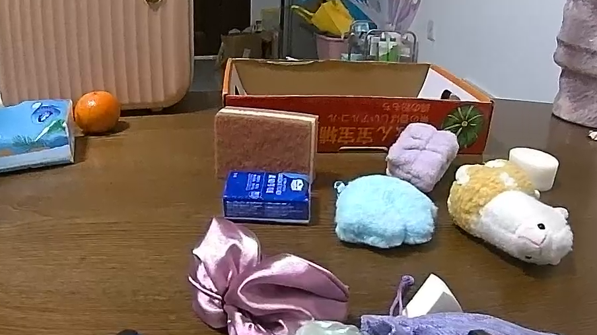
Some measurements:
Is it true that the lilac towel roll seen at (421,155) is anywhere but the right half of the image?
no
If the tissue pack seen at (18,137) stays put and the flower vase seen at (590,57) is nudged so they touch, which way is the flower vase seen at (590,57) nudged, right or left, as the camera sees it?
left
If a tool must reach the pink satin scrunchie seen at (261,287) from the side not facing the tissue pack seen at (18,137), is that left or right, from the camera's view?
right
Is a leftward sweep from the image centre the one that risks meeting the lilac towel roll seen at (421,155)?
no
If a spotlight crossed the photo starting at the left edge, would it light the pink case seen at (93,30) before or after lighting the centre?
before
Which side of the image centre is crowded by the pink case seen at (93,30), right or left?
left
